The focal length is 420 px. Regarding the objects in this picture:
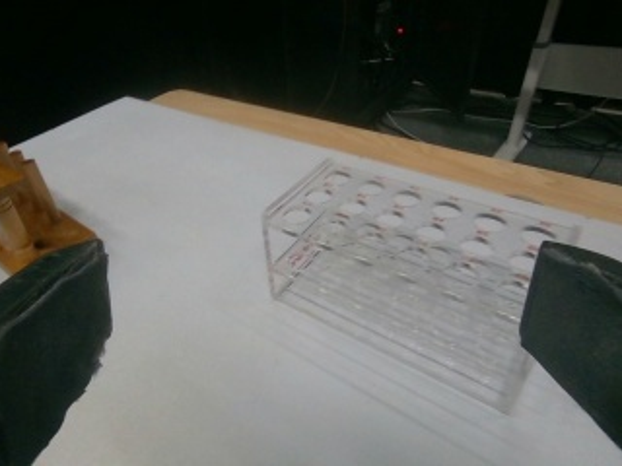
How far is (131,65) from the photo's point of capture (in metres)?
1.319

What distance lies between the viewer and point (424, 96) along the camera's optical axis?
2130mm

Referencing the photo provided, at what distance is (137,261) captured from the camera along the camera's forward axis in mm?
329

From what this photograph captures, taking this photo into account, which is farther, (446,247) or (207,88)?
(207,88)

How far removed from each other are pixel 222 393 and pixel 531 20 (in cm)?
208.9

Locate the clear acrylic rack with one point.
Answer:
(414,282)

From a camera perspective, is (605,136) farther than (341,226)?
Yes

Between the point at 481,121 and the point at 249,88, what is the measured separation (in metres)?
1.011

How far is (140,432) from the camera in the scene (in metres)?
0.221

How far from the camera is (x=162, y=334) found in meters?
0.272

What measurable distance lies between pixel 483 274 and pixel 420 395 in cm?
7.7

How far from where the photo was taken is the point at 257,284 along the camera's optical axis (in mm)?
306

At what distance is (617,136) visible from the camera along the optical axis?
5.642 feet

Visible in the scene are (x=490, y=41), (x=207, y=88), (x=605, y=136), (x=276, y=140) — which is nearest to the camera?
(x=276, y=140)

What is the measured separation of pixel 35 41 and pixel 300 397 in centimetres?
119.7

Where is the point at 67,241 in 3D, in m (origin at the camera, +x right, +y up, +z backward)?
(-0.199, -0.007, -0.327)

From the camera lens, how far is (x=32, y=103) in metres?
1.048

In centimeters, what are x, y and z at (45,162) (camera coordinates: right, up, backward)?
(-31.1, 8.4, -46.7)
